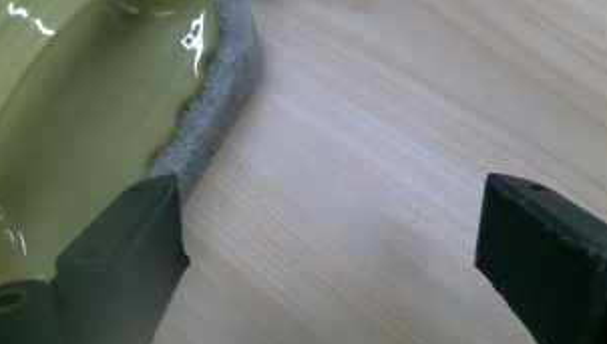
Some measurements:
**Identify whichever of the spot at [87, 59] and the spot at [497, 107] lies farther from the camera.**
It's the spot at [497, 107].

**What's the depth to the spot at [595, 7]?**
Roughly 160 mm from the viewpoint.

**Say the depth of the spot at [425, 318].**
Estimated at 144 mm.

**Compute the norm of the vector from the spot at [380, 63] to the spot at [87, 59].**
Best guess: 98 mm.

